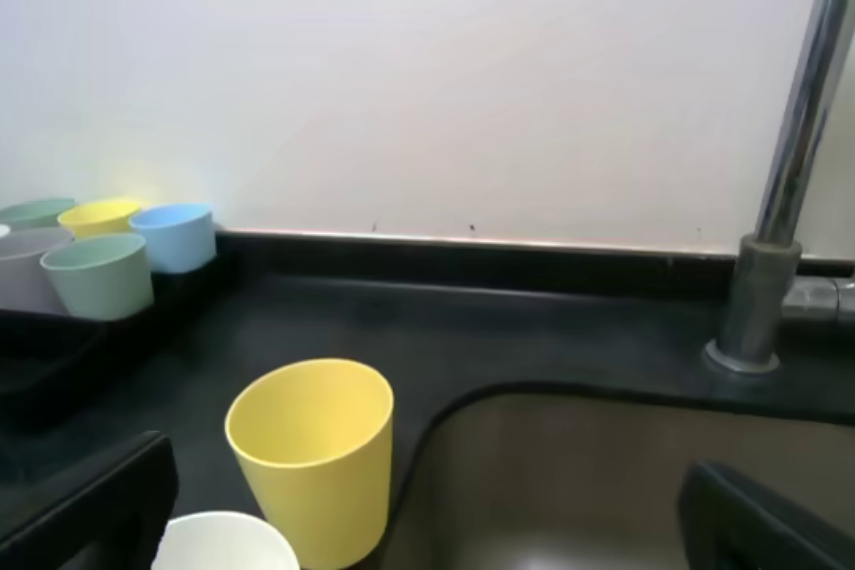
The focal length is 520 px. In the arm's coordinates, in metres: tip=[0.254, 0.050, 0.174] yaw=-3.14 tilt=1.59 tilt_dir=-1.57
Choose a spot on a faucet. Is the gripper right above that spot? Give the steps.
Faucet: pixel (787, 238)
Spot straight below the gripper: below the picture
Gap right in the picture: about 0.242 m
Gap up in the picture: about 0.271 m
Picture right, in the arm's axes = (cos(yaw), sin(yaw)) = (cos(-3.14), sin(-3.14)) = (-1.000, -0.002)
Picture up, in the arm's axes = (-sin(yaw), cos(yaw)) = (0.002, -1.000)
Move = gap right * picture right + gap up * picture up = 0.242 * (-1.000, -0.002) + 0.271 * (0.002, -1.000) = (-0.241, -0.271) m
Target = tip + move = (0.254, 0.050) + (-0.241, -0.271) = (0.013, -0.221) m
Length of the move = sqrt((-0.241)^2 + (-0.271)^2) = 0.363 m
Lined up (within 0.02 m)? 0.363 >= 0.02, so no
